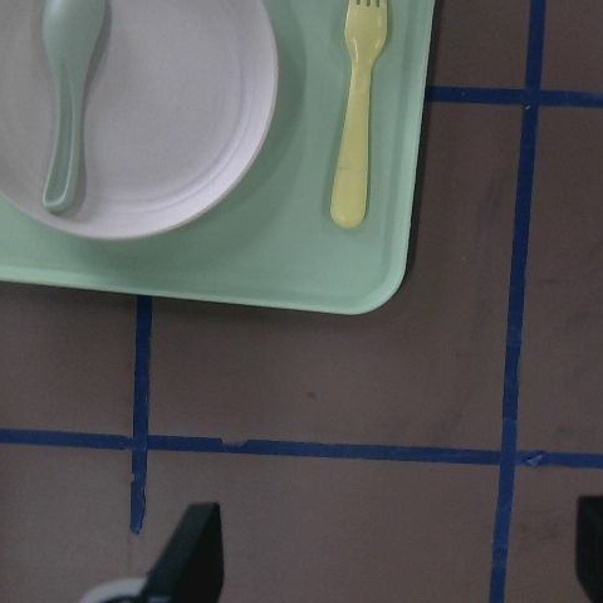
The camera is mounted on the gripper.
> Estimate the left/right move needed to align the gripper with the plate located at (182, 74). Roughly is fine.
Left: 12 cm
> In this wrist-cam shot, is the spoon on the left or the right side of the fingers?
Left
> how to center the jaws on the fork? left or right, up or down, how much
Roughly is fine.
Left: 0 cm and up: 20 cm
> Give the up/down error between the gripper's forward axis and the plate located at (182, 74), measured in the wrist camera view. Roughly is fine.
Up: 18 cm
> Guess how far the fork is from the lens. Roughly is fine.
Approx. 36 cm
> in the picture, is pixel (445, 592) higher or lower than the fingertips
Lower
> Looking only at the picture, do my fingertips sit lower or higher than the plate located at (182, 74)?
Lower
